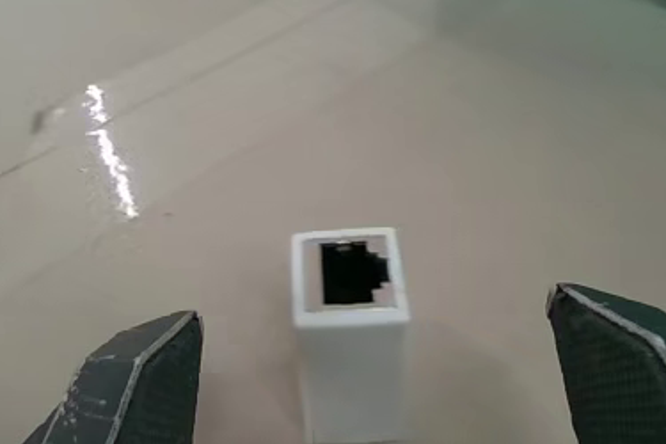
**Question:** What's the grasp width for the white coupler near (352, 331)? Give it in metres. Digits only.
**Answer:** 0.015

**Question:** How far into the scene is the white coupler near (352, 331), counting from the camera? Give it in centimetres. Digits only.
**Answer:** 10.1

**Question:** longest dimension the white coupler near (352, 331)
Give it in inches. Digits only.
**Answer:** 1.4

